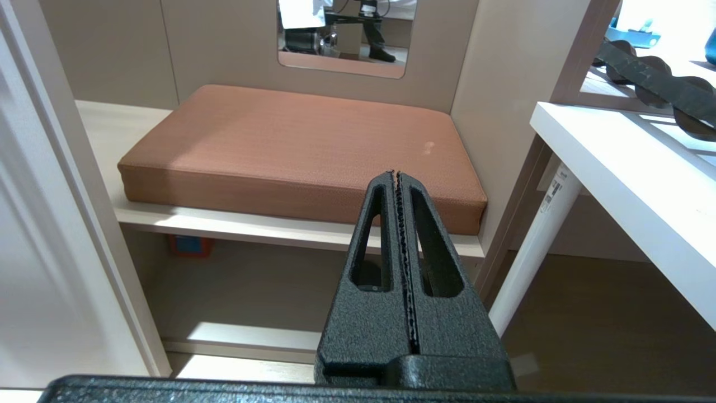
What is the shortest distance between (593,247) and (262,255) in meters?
1.247

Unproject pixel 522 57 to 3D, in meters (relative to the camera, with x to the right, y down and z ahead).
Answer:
(0.270, -0.246, 0.592)

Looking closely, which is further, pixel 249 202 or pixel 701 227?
pixel 249 202

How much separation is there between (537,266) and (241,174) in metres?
0.527

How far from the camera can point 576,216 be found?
4.227 feet

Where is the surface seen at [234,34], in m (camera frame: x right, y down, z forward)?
(-0.322, -0.436, 0.910)

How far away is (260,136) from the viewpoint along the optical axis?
2.491 ft

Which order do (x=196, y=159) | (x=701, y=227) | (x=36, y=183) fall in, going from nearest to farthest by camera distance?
(x=701, y=227) < (x=36, y=183) < (x=196, y=159)

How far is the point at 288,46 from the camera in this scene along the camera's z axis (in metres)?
0.932

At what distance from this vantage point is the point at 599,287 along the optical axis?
122.7 cm

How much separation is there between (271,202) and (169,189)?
0.617 feet

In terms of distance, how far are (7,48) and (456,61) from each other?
2.872 ft

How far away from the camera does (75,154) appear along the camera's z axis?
19.09 inches

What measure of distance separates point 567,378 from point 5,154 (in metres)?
1.244

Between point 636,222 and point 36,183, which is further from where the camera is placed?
point 36,183

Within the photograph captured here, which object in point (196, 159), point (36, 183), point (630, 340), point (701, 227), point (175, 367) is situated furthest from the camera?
point (630, 340)

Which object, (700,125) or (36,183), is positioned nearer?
(700,125)

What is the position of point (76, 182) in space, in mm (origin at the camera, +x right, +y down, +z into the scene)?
(-398, -32, 499)

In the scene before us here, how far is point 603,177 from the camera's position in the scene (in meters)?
0.354

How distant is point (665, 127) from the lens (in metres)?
0.476

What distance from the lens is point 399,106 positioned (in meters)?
1.000

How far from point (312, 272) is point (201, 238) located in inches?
12.93

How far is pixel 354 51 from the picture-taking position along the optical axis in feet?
3.079
